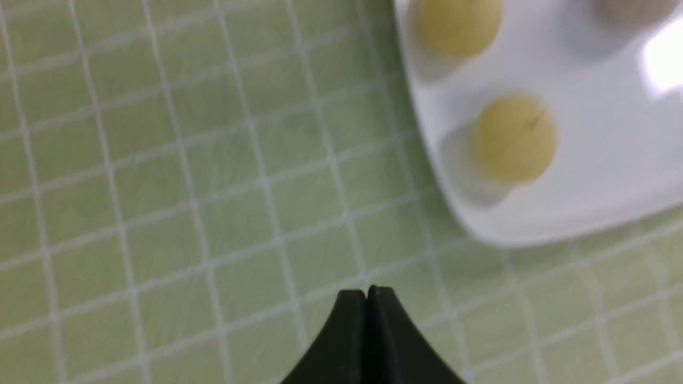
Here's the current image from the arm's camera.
- Estimate how far from the lens the point at (600,285) is. Report lengths in millimeters. Roughly is fine.
- 321 mm
- Estimate how far from the lens the point at (527,111) is. Report lengths in millimeters. Roughly is fine.
- 284 mm
- Estimate how far from the lens the point at (159,270) is. Report lengths in millimeters. Roughly is fine.
- 312 mm
- Estimate how far from the lens the point at (24,84) is. Report lengths in millimeters. Roughly is fine.
- 325 mm
- Estimate how far from the lens the point at (155,98) is. Report lengths in millimeters. Roughly is fine.
- 326 mm
- Estimate how far from the lens the point at (241,24) is. Report lengths in millimeters. Roughly is fine.
- 329 mm
- What's the depth to the point at (365,266)? Report lengths in millimeters. Roughly is fine.
- 318 mm
- Not the pixel distance, the real one: how far is the point at (365,266) from the point at (155,98)? Report lengths in millimeters. Roughly is fine.
- 181 mm
